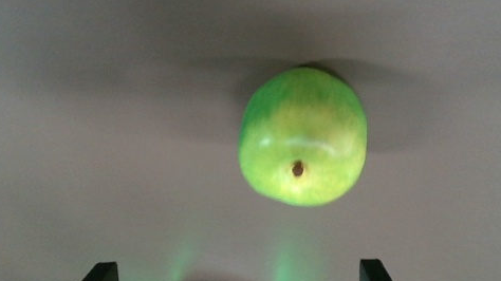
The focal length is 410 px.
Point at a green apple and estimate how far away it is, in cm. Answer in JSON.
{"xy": [302, 143], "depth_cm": 22.4}
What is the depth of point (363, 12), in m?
0.231
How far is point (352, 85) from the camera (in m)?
0.268
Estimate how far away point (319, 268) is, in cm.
44.5
